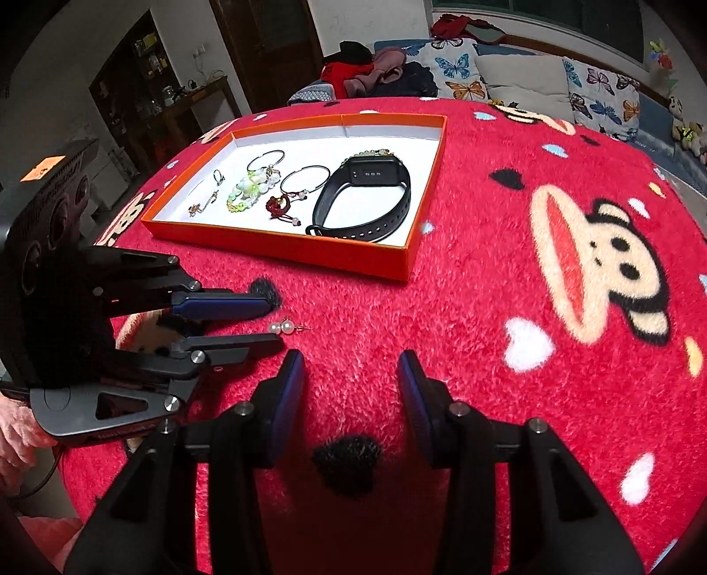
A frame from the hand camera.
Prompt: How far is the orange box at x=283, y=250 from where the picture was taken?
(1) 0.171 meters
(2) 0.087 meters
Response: (1)

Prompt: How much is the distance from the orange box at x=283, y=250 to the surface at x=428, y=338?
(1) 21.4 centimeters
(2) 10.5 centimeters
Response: (2)

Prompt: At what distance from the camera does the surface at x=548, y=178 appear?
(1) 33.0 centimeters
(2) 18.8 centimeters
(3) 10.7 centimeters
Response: (2)

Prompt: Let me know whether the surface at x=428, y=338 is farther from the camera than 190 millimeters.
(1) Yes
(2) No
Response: (2)

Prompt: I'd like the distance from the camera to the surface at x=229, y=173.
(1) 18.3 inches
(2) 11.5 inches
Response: (2)

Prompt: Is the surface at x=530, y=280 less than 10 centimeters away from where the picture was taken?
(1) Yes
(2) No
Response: (2)

